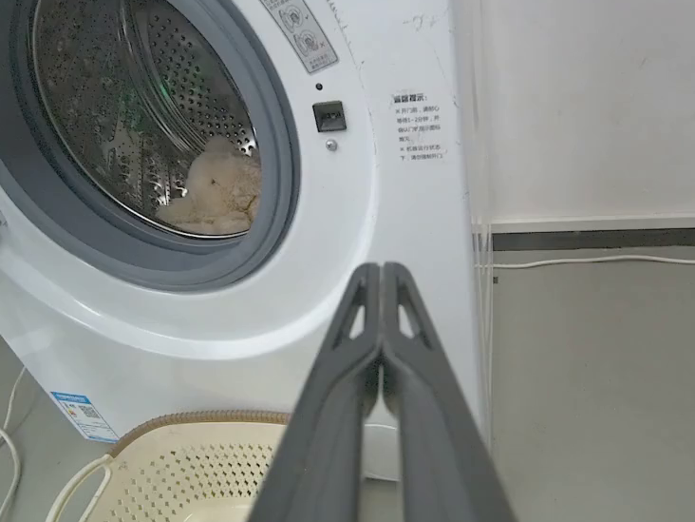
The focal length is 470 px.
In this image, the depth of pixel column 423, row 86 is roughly 0.292 meters.
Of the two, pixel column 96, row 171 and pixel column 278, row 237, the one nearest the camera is pixel column 278, row 237.
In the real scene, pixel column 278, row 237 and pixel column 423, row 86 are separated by 0.192 meters, point to point.
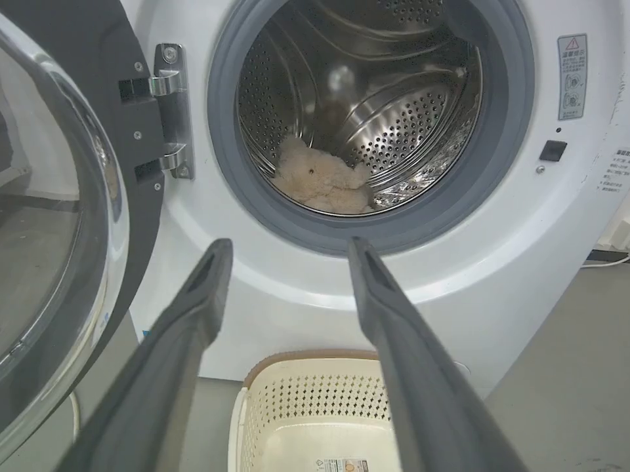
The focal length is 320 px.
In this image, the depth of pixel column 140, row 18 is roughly 0.276 meters.
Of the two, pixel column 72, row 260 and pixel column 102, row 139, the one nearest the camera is pixel column 102, row 139.
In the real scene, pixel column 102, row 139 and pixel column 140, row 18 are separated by 0.183 meters, point to point.
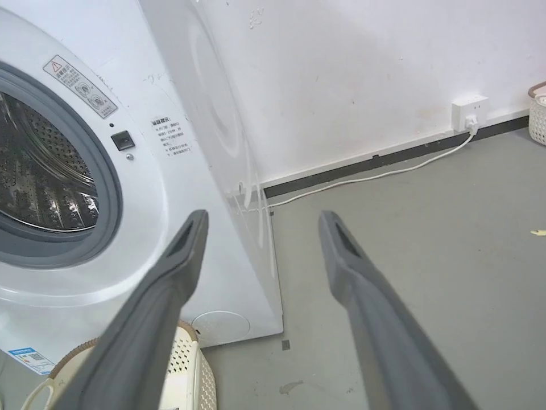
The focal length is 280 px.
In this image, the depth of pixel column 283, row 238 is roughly 0.836 meters.
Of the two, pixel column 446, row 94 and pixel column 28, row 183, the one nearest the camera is pixel column 28, row 183.
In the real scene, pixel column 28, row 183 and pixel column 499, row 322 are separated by 0.916 meters, point to point.
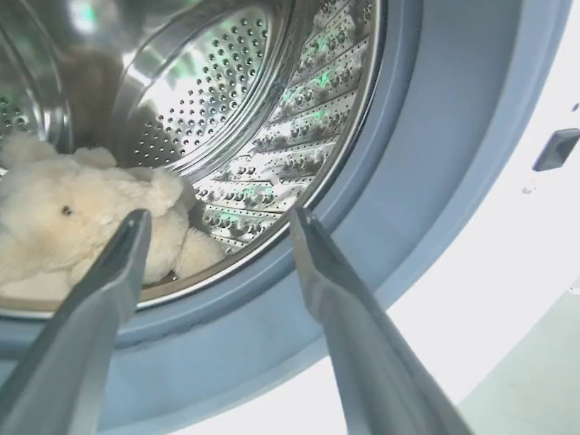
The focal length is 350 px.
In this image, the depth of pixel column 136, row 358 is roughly 0.210 meters.
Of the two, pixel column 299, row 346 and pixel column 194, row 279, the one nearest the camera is pixel column 299, row 346.
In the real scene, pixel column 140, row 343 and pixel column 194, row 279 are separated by 0.060 meters, point to point.
